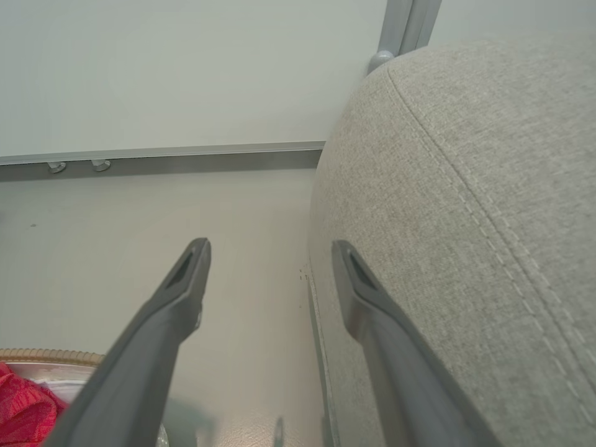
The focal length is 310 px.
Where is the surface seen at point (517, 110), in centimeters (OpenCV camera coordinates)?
(10.6, -5.5, 16.0)

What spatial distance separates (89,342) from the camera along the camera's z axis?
395 mm

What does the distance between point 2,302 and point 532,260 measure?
0.663m

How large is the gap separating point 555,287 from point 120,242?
1.925ft

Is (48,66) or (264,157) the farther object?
(264,157)

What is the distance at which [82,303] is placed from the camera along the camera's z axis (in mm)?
436

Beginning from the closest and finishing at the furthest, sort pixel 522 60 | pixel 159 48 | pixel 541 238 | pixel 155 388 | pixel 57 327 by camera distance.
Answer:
pixel 155 388 < pixel 541 238 < pixel 522 60 < pixel 57 327 < pixel 159 48

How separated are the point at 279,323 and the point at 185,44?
449mm

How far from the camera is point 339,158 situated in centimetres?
24.7

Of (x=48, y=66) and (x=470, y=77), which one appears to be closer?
(x=470, y=77)

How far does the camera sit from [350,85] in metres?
0.538

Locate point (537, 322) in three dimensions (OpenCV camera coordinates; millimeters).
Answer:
(79, 33, 104)

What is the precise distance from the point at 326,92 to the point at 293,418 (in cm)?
50.4

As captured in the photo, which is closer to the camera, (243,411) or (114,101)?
(243,411)

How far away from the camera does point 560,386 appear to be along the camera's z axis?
0.093 m

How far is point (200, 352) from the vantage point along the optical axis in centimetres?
40.0

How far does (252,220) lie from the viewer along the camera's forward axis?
57.5 centimetres

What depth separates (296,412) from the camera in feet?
1.178

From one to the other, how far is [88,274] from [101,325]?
0.357ft

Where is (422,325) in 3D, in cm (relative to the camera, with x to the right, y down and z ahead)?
(5.4, 4.4, 13.4)

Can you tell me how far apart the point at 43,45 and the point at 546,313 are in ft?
2.150

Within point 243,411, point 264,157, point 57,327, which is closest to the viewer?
point 243,411

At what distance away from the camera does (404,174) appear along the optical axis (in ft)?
0.578
